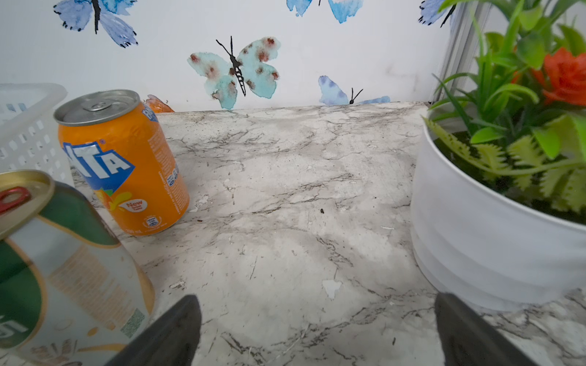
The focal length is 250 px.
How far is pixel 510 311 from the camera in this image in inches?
7.01

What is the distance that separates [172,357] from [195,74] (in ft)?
1.375

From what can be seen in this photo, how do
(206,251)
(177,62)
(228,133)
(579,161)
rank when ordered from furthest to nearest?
(177,62), (228,133), (206,251), (579,161)

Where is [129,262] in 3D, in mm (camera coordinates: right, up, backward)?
(-108, -49, -175)

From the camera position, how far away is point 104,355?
16.7 cm

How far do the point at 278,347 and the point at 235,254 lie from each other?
83 mm

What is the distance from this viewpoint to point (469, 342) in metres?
0.068

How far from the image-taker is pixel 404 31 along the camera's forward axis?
0.381 meters

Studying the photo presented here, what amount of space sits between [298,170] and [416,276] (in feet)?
0.560

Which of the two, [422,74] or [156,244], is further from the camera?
[422,74]

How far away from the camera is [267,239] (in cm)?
24.0

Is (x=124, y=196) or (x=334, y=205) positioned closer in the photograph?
(x=124, y=196)

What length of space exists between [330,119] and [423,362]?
31.8 cm

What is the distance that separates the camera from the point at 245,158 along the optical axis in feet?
1.104

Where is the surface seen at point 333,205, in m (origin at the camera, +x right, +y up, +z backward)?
(0.045, -0.023, -0.266)

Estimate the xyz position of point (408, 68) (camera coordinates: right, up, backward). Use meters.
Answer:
(0.207, 0.190, -0.414)

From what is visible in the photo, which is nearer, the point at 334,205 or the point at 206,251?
the point at 206,251

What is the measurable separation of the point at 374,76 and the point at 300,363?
1.332ft

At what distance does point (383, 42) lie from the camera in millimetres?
388

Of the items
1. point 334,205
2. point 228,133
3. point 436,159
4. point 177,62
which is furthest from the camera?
point 177,62

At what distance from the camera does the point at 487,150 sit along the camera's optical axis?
0.346 feet

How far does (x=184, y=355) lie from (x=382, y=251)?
17.4cm

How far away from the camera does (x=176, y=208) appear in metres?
0.247
